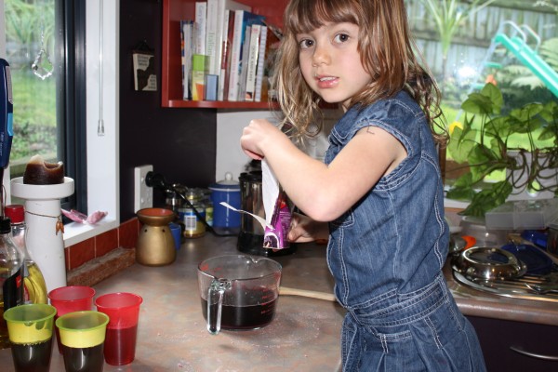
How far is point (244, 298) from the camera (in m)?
1.37
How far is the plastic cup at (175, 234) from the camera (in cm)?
194.7
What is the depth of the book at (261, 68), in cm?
210.4
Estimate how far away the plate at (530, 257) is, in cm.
180.8
